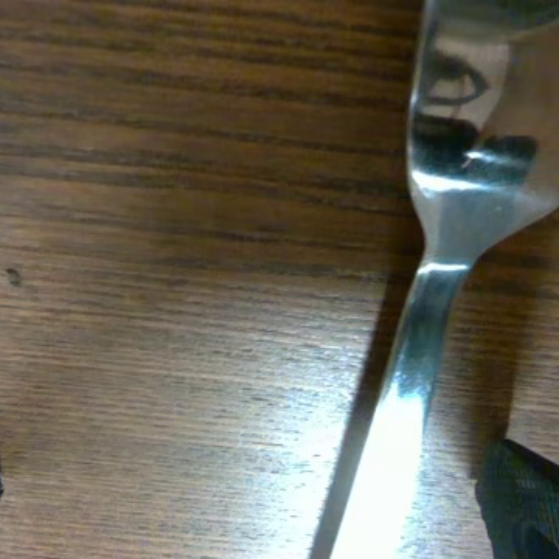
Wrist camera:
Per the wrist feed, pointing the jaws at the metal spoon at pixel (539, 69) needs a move up.
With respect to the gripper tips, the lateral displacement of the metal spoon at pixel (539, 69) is 42 millimetres right.
